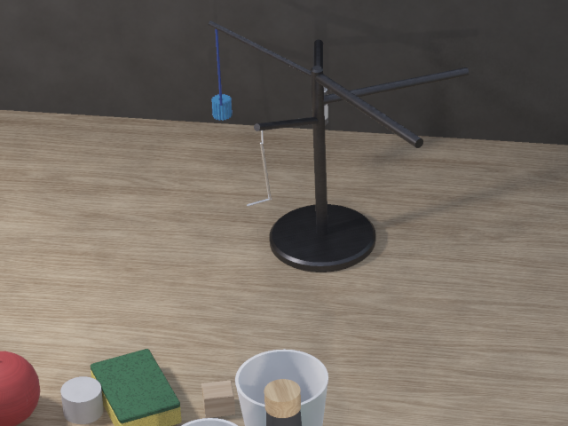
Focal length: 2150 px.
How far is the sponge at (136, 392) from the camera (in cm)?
221.3
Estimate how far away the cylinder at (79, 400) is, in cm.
220.5
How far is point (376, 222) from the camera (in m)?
2.501
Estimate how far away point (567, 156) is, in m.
2.600
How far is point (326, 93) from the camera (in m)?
2.493
